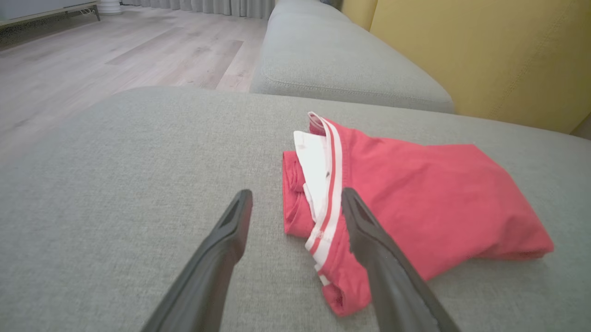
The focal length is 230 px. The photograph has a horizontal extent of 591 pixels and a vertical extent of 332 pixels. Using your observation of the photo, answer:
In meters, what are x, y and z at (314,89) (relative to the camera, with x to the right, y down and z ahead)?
(0.045, -0.207, 0.540)

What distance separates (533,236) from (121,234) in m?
0.298

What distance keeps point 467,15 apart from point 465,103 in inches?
10.32

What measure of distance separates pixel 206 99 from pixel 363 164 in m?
0.263

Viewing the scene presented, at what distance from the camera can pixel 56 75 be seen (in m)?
1.152

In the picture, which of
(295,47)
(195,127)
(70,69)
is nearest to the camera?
(195,127)

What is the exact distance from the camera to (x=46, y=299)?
128 mm

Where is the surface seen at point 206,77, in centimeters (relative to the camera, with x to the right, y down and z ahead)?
(-53.2, -58.8, 133.8)

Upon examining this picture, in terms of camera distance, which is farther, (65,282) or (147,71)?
(147,71)

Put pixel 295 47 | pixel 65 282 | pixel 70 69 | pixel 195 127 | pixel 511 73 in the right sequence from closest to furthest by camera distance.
pixel 65 282 → pixel 195 127 → pixel 511 73 → pixel 295 47 → pixel 70 69

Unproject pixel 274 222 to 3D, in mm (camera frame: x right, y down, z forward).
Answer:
(-17, 37, 181)

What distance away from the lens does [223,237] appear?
7.7 centimetres

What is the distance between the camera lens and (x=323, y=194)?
176mm

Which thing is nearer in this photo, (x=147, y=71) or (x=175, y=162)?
(x=175, y=162)

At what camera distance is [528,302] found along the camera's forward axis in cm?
15.6

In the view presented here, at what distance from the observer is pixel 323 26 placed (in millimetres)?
1011

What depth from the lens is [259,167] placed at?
8.86 inches

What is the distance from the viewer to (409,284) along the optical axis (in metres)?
0.062

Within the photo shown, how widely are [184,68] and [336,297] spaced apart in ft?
5.451

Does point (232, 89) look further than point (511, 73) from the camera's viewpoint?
Yes

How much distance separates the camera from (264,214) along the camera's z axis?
0.611 feet

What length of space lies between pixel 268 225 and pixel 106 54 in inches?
77.33

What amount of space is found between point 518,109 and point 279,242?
2.297 ft
